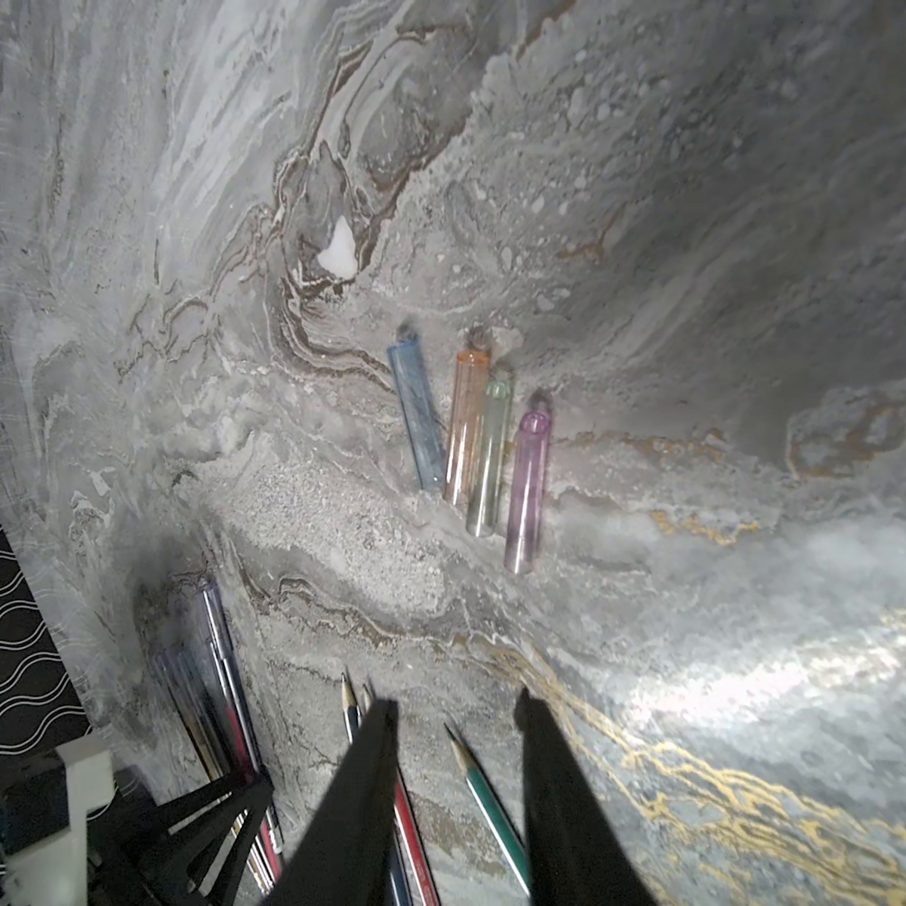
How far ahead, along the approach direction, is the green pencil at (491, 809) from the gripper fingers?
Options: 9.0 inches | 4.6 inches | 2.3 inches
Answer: 2.3 inches
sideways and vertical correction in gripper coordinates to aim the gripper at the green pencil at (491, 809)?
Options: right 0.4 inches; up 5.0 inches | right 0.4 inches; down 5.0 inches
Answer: right 0.4 inches; down 5.0 inches
